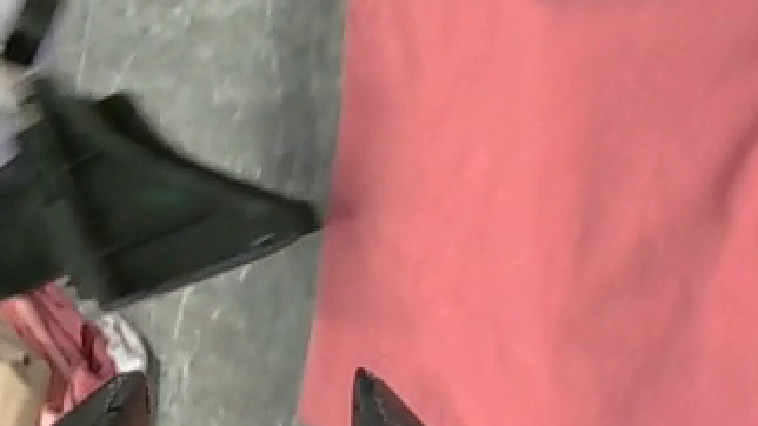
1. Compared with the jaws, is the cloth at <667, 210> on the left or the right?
Right
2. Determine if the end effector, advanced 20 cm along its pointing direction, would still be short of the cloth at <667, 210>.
No
